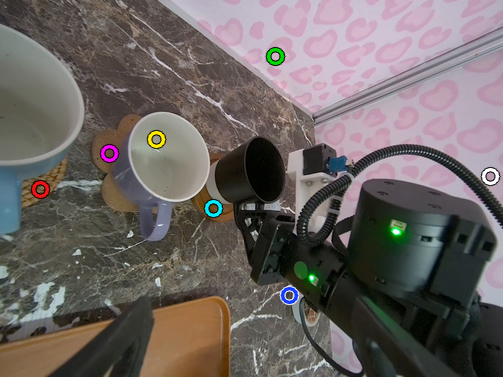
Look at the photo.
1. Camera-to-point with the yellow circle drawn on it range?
25.8 cm
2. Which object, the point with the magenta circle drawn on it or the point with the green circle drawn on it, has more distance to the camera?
The point with the green circle drawn on it
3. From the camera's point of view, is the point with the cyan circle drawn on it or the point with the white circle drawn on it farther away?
The point with the white circle drawn on it
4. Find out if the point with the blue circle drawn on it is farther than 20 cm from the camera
Yes
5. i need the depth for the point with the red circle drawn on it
20.6 cm
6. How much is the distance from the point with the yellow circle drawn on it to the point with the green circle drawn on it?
38.3 cm
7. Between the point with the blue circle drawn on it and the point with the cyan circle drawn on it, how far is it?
26.7 cm
